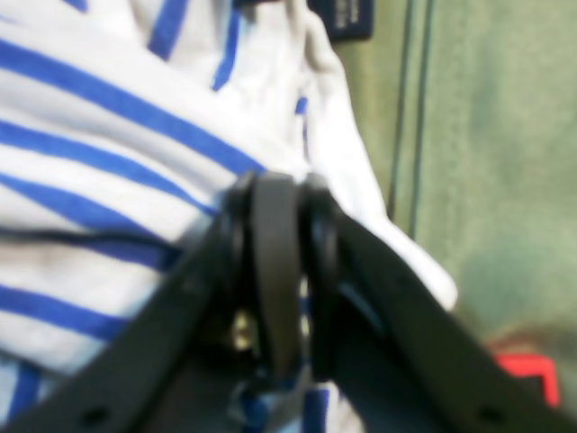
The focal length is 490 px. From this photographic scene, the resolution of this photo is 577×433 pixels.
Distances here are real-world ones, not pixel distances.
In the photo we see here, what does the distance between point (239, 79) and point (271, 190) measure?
3.7cm

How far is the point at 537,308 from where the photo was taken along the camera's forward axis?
5.14 inches

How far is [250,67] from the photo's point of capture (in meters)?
0.122

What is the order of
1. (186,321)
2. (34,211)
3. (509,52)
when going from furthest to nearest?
(509,52) → (34,211) → (186,321)

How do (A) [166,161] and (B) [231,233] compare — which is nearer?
(B) [231,233]

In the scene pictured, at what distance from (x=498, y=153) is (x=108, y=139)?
10.1cm

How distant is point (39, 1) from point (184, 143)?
4.8 cm

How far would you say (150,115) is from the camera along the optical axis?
11.5cm

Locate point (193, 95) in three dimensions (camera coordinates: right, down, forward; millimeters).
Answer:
(-22, -28, 117)

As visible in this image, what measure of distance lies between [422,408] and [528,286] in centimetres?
8.3

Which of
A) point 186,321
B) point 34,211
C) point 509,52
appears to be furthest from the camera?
point 509,52

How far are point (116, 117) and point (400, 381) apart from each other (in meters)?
0.086

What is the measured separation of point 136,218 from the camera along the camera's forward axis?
0.113m

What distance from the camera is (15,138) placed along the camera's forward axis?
118 mm

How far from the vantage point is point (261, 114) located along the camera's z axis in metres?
0.120

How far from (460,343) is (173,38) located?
0.097 metres

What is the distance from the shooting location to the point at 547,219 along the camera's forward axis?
0.134 m

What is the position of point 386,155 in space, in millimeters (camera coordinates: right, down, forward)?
(27, -17, 136)

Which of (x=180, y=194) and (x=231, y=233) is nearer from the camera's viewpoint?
(x=231, y=233)

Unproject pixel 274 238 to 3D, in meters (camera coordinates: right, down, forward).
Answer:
(-0.003, 0.004, 0.093)

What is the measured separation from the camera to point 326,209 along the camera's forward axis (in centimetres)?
10.0

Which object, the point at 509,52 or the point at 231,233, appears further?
the point at 509,52

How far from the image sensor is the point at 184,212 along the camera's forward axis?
115 mm
